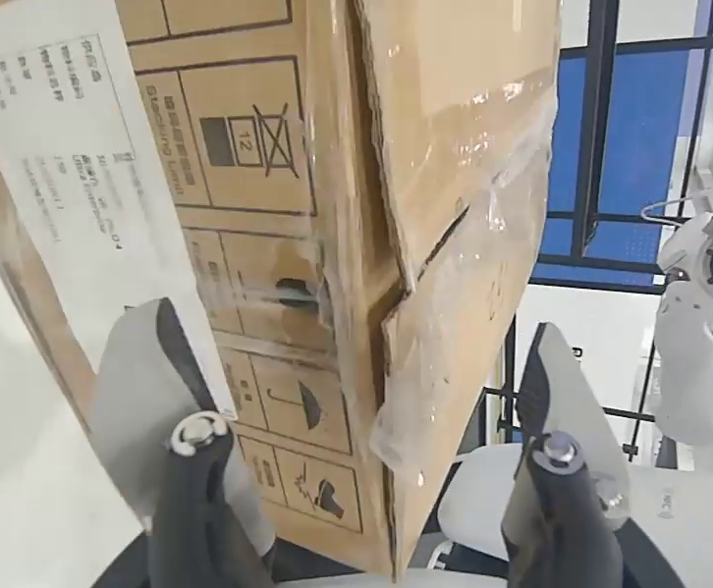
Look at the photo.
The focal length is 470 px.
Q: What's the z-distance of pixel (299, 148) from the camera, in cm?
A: about 10.7 cm
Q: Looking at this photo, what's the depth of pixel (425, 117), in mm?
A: about 125 mm
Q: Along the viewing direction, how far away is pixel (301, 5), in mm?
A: about 93 mm
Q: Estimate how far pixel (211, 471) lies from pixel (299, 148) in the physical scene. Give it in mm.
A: about 69 mm
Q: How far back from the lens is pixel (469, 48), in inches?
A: about 6.1 in
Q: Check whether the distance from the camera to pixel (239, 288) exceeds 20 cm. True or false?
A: false
